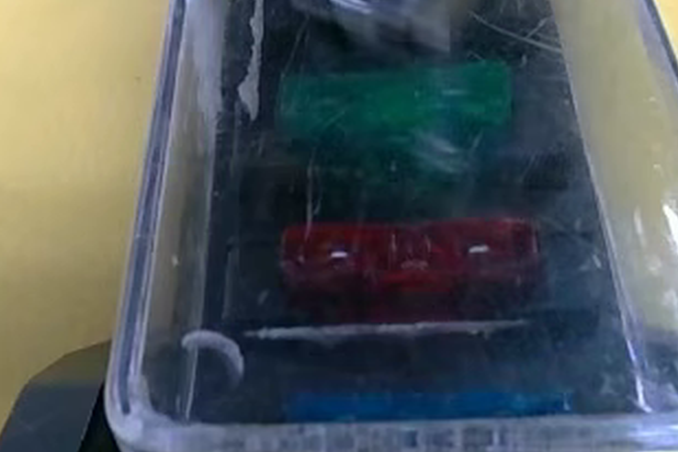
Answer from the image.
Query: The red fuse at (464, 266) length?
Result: 0.018 metres.
